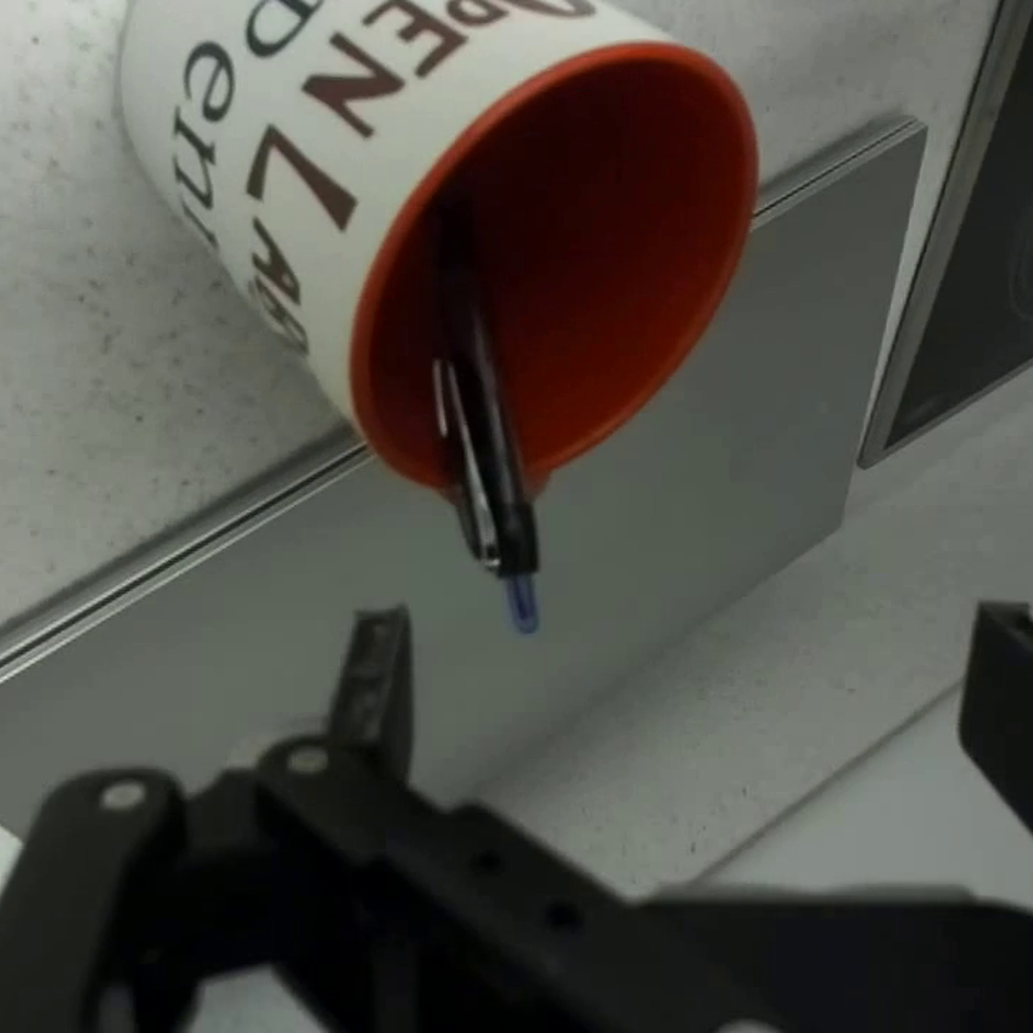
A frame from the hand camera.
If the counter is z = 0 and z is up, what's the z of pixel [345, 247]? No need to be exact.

About 9 cm

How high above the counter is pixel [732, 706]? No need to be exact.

About 5 cm

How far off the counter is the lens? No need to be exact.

About 21 cm

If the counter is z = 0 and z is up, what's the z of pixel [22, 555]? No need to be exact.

About 0 cm

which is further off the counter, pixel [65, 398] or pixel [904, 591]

Pixel [904, 591]

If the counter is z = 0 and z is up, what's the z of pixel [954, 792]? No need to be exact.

About 14 cm

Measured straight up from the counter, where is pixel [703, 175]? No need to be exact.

About 9 cm

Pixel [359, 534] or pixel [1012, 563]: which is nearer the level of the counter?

Pixel [359, 534]

